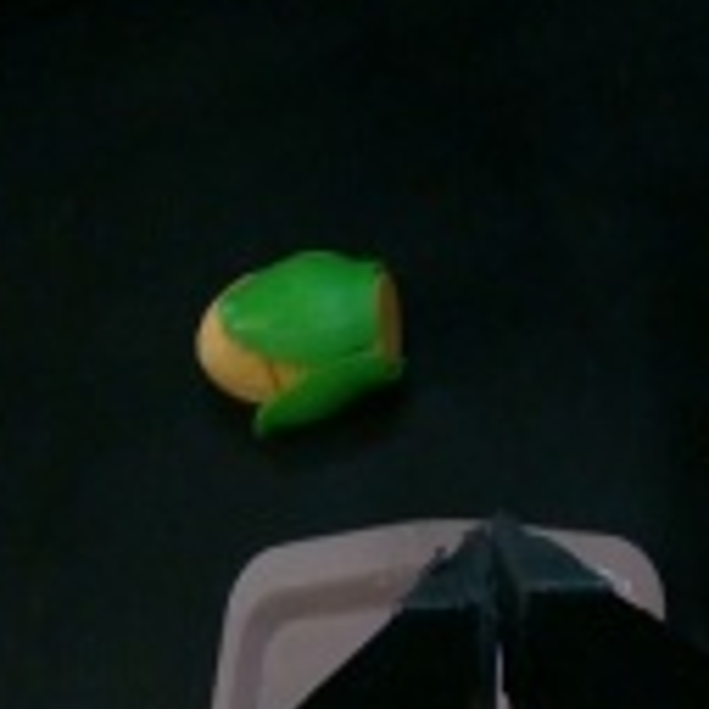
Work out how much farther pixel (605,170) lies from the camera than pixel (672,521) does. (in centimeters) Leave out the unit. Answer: 6.7
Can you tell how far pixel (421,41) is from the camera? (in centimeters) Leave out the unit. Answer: 40.8
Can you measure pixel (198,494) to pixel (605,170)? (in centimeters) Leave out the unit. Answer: 18.6
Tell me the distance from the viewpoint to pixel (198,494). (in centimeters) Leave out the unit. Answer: 34.6
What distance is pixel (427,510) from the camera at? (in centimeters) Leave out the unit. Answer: 31.0
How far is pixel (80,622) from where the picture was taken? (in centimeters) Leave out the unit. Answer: 33.9
